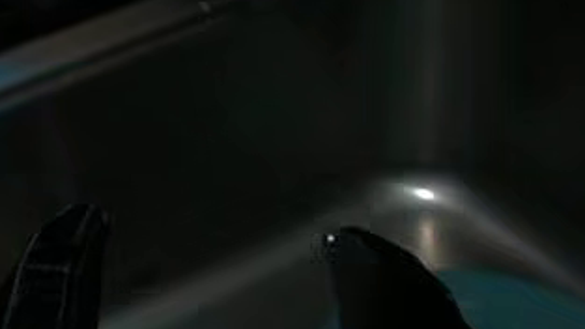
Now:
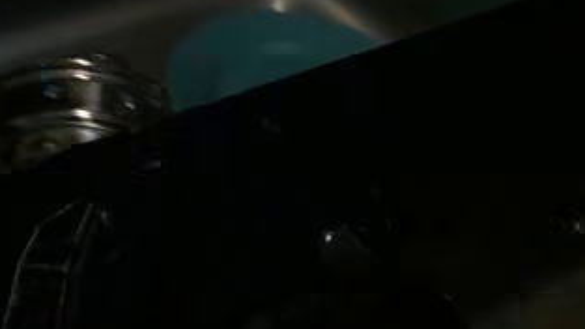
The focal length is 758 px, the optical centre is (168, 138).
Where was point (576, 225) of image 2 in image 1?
out of view
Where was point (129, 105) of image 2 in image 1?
out of view
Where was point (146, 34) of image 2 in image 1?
[273, 292]
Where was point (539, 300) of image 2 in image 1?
out of view
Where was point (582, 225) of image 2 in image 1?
out of view
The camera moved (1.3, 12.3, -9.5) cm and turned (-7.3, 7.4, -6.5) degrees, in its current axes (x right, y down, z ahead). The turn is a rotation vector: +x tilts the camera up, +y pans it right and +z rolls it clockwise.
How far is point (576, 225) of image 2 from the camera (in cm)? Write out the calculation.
In image 1: out of view, so can't triangulate
Depth: about 14.5 cm
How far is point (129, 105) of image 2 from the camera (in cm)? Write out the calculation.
In image 1: out of view, so can't triangulate
Depth: about 48.9 cm
